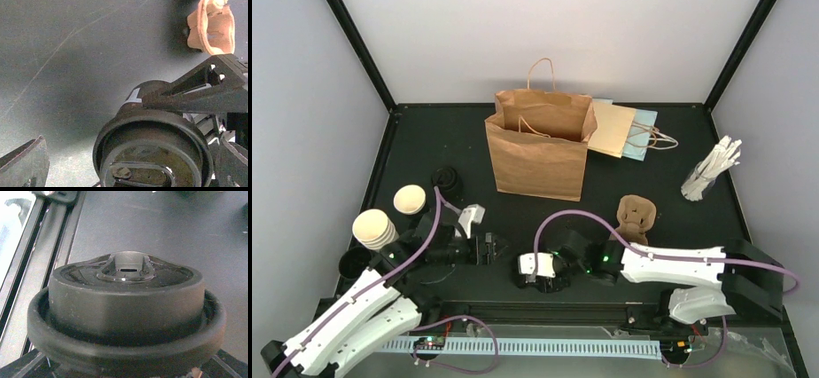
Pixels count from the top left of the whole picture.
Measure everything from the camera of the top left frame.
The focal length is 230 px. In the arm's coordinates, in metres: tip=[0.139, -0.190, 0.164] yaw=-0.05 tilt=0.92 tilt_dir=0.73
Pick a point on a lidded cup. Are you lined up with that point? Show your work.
Lidded cup: at (151, 156)
Going straight down, the gripper lands at: (21, 127)
Offset right in the image ~ 0.049 m
Offset up in the image ~ -0.014 m
Image right, in the arm's axes = (cos(yaw), sin(yaw)) = (cos(-0.05), sin(-0.05)) = (0.999, -0.050)
Image up, in the arm's axes = (-sin(yaw), cos(yaw)) = (0.050, 0.999)
Move = offset right * image right + offset up * image up = 0.049 * (0.999, -0.050) + (-0.014) * (0.050, 0.999) = (0.048, -0.016) m
Target = tip + move = (0.139, -0.190) + (0.048, -0.016) = (0.187, -0.206) m
Length of the move = sqrt(0.048**2 + (-0.016)**2) = 0.051 m
Lined up (within 0.02 m)? 0.051 >= 0.02, so no
